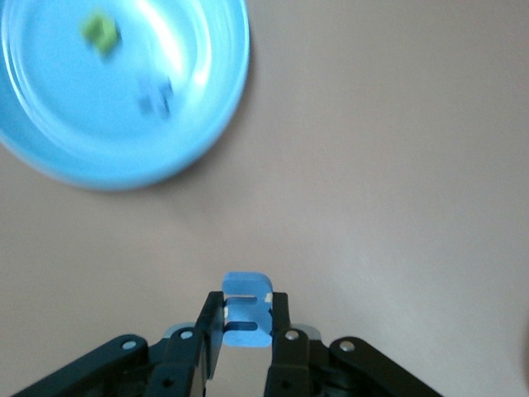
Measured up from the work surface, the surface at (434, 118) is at 0 centimeters.
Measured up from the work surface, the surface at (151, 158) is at 2 centimeters.
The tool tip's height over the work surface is 10 centimeters.
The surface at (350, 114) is 0 centimeters above the work surface.
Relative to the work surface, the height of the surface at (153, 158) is 2 centimeters.
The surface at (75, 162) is 2 centimeters above the work surface.
